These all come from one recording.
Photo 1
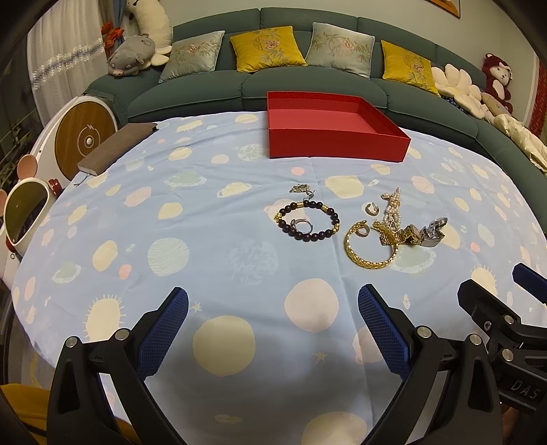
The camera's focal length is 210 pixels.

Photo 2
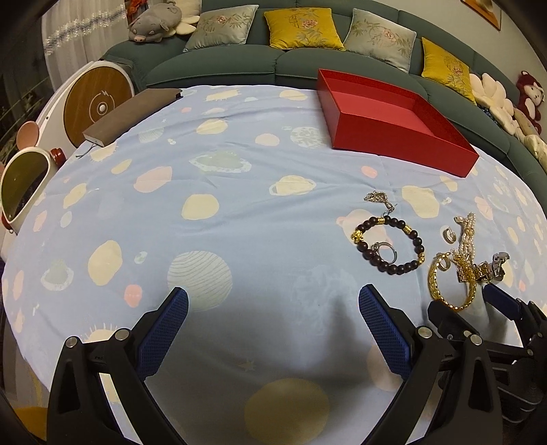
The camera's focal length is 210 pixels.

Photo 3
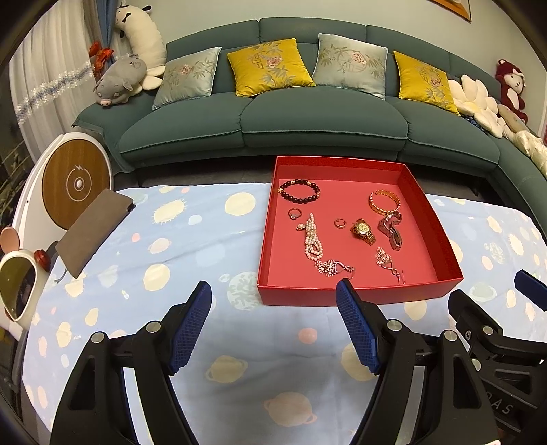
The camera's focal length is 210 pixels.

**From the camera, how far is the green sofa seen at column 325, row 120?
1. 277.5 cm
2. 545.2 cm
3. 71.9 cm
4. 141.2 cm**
3.

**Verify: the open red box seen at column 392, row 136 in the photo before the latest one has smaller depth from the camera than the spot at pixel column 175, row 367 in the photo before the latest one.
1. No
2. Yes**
1.

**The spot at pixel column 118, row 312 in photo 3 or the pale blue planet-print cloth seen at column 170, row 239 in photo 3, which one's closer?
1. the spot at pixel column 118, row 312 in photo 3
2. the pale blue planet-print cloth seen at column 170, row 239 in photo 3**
1.

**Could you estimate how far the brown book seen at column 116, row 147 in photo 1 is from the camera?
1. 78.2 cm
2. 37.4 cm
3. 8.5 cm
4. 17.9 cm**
2.

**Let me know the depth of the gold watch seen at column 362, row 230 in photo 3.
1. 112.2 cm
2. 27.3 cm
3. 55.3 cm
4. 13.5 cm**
2.

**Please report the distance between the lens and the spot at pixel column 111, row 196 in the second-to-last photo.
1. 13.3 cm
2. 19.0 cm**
2.

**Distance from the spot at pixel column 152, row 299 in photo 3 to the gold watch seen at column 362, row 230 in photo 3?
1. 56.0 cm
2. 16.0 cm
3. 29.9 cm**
3.

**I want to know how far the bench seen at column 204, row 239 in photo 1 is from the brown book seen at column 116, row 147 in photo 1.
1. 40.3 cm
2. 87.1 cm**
1.

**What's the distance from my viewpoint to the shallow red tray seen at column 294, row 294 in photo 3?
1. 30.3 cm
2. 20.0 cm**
2.

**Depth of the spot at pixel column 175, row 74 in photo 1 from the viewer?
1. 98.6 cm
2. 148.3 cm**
1.

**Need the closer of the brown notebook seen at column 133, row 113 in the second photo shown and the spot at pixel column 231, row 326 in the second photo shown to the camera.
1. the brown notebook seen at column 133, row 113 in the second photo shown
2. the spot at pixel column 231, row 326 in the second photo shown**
2.

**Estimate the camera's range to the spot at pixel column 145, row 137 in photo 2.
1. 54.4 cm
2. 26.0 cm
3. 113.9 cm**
2.

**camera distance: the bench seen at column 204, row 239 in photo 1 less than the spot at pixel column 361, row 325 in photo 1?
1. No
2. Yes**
1.

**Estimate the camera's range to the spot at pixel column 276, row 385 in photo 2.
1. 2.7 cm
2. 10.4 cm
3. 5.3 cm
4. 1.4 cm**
2.

